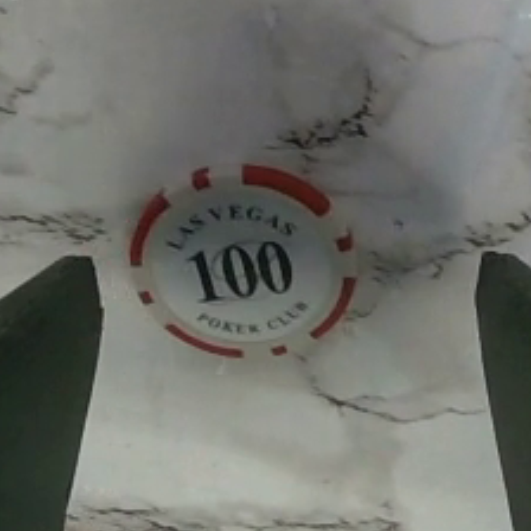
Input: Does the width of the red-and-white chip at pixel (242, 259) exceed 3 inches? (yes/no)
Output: No.
